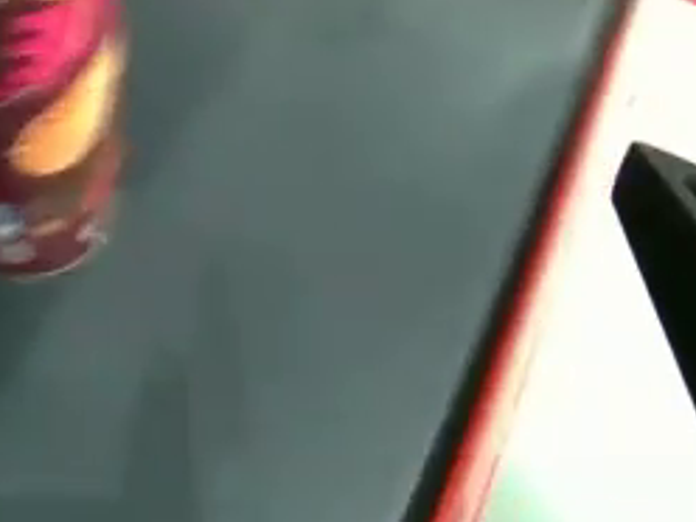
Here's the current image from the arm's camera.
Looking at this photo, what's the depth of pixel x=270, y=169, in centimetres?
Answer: About 35.6 cm.
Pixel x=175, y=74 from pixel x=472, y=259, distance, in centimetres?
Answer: About 13.9 cm.
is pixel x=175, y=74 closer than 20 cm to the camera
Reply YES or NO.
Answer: NO.
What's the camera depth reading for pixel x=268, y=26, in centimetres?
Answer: About 39.1 cm.
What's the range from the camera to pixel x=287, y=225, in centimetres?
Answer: About 34.4 cm.
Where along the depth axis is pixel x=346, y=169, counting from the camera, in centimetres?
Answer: About 36.2 cm.
